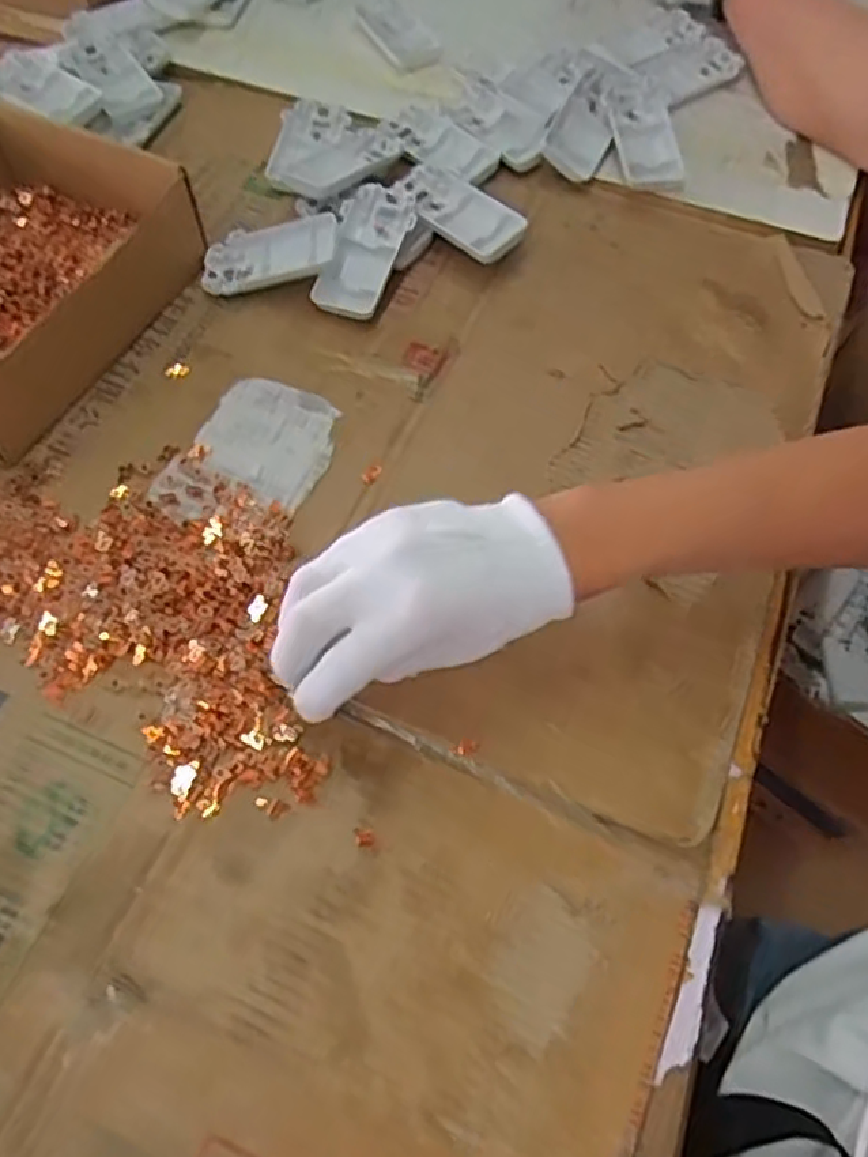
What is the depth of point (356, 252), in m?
0.55
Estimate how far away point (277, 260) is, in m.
0.56
